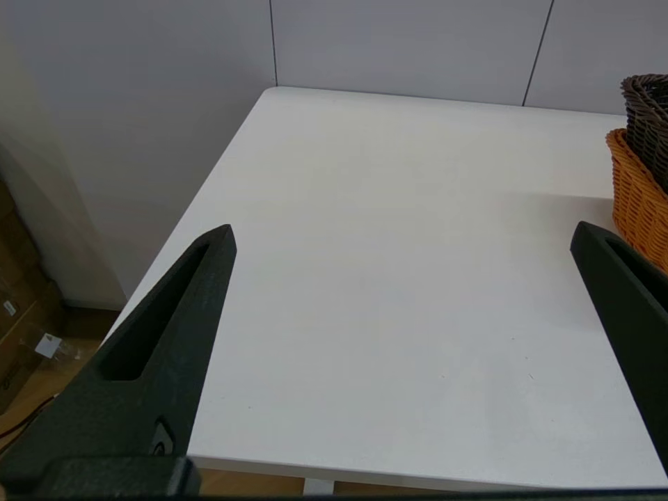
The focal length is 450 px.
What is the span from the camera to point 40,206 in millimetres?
991

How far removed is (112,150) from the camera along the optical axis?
861 millimetres

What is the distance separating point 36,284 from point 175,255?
879mm

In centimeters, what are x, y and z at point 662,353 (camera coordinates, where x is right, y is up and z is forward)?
(6.2, -1.9, 7.8)

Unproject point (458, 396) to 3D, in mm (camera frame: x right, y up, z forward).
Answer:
(90, -106, 314)

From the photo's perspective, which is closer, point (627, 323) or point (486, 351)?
point (627, 323)

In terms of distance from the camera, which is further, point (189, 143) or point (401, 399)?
point (189, 143)

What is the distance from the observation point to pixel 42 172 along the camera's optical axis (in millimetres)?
926

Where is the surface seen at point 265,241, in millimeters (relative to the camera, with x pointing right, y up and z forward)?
(-65, 8, 442)

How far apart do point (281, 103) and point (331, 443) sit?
52.3 cm

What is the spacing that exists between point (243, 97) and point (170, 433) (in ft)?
2.422

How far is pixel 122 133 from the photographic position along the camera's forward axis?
2.728 feet

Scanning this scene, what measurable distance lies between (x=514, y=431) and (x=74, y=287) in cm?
115.9

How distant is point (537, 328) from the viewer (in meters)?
0.360

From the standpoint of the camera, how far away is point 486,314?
37.2 centimetres

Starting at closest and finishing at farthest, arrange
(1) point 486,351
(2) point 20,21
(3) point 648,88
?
(1) point 486,351 < (3) point 648,88 < (2) point 20,21

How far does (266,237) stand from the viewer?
44.6 centimetres

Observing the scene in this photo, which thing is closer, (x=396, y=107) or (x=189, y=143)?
(x=396, y=107)

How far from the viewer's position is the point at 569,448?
0.933ft

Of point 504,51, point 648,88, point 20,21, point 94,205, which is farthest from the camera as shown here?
point 94,205

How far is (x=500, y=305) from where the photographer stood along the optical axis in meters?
0.379

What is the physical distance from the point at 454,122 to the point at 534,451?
0.488 m

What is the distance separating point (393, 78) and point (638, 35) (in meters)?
0.355
